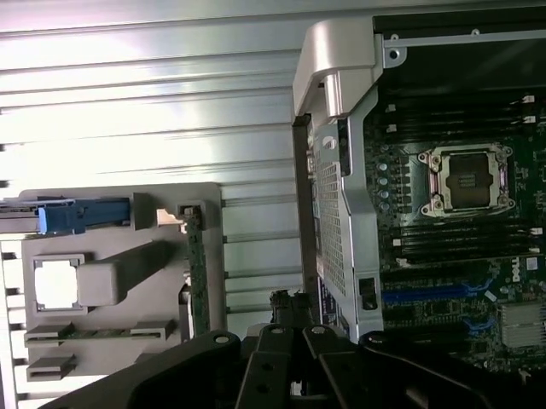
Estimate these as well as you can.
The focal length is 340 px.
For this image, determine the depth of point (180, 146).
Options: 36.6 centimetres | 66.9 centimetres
36.6 centimetres

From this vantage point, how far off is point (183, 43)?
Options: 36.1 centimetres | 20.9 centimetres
36.1 centimetres

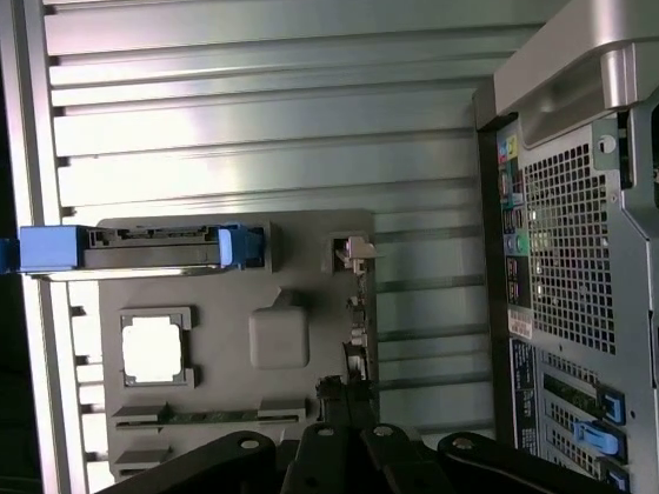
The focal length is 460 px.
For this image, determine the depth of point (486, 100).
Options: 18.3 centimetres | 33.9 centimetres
33.9 centimetres

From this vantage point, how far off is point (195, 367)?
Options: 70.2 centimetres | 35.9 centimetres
35.9 centimetres

